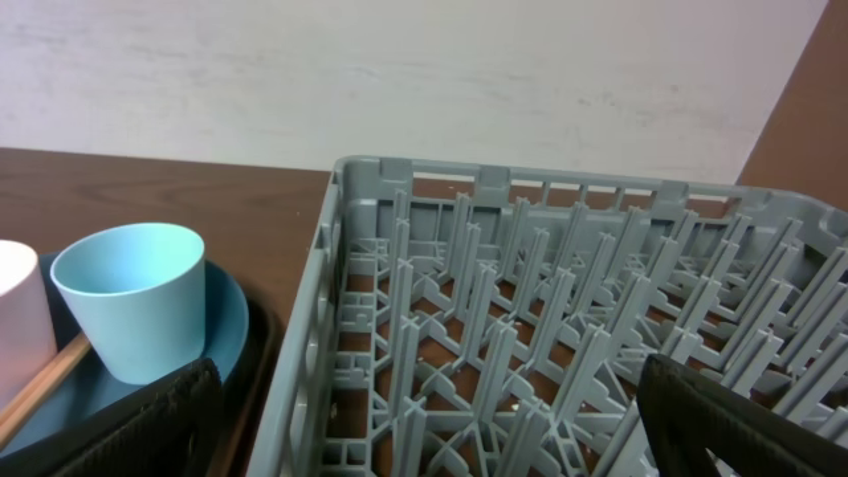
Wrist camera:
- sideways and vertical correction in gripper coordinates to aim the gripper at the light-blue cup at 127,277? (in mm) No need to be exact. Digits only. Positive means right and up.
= -192, -69
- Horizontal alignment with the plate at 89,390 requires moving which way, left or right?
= left
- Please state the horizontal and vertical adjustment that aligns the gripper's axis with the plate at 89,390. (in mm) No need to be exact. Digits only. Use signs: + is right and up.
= -206, -125
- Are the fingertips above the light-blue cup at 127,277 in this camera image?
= no
